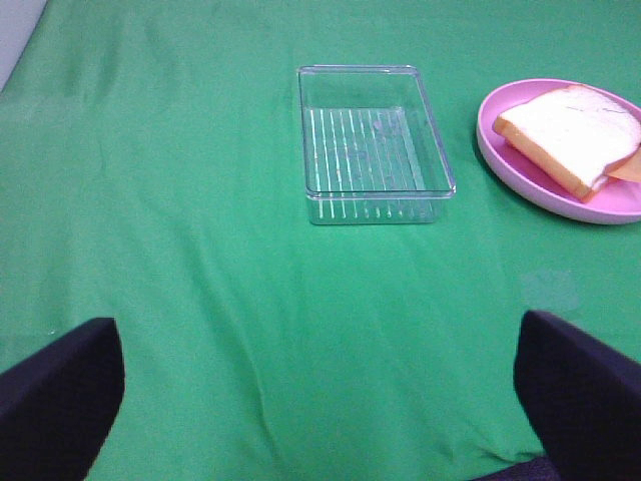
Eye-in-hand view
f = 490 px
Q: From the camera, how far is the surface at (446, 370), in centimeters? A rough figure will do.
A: About 38 centimeters from the camera.
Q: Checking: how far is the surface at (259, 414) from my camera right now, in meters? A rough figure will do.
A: Its depth is about 0.35 meters.
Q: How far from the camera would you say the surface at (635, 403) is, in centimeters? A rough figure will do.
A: Looks like 8 centimeters.
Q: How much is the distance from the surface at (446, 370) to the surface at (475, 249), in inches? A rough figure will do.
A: The distance is about 5 inches.
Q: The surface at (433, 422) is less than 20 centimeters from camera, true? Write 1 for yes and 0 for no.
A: 0
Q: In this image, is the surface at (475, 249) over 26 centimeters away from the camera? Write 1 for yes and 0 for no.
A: 1
